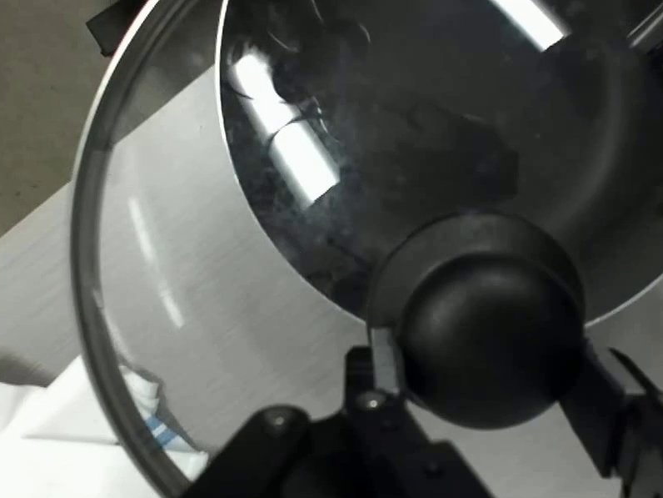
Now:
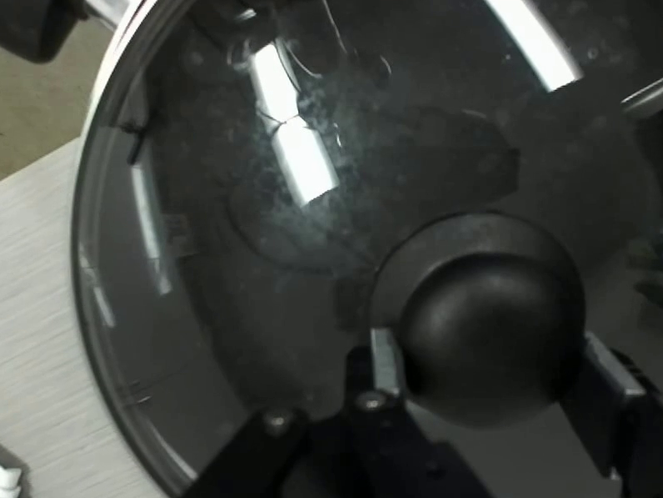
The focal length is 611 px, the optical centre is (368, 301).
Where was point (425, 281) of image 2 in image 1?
moved
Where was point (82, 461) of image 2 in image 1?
[206, 368]
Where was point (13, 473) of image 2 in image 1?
[154, 385]
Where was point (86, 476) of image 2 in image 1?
[211, 381]
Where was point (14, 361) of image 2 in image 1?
[143, 290]
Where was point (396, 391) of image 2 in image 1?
on the gripper
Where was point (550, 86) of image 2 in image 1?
out of view
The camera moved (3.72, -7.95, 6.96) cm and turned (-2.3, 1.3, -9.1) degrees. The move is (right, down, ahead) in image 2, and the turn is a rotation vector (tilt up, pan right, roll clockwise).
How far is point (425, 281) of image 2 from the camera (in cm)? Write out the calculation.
In image 1: it moved, so can't triangulate
Depth by eye ≈ 15.0 cm
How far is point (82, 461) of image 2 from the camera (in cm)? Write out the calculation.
In image 1: (206, 368)
Lens distortion: small
Without the rotation = (206, 368) rotated by (2.3, -1.3, 9.1) degrees = (185, 316)
Parallax in y = 316 - 461 = -145 px
Pixels from centre = 316 - 301 = 15 px
Depth = (focal length * move down - pixels from centre * move ahead) / parallax = (611 * (-7.95) - 15 * 6.96) / (-145) = (-4857.45 - 104.4) / (-145) = -4961.85 / (-145) = 34.2 cm
